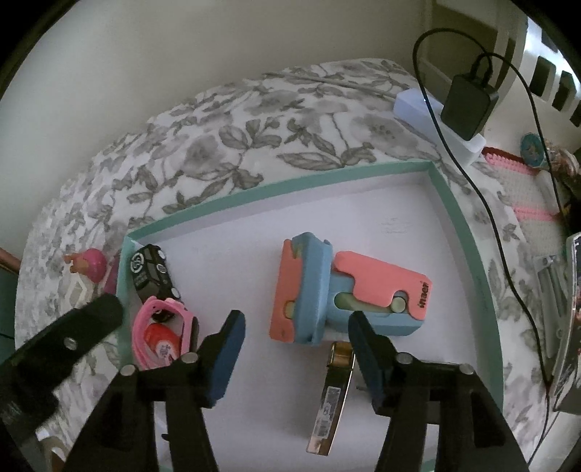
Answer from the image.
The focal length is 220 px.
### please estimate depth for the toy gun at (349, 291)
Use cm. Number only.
13.5

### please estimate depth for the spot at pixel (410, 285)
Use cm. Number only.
12.7

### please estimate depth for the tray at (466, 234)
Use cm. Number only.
12.8

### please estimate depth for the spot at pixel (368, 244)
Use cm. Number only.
16.1

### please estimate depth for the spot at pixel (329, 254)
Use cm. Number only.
13.1

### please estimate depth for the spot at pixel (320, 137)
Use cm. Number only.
20.9

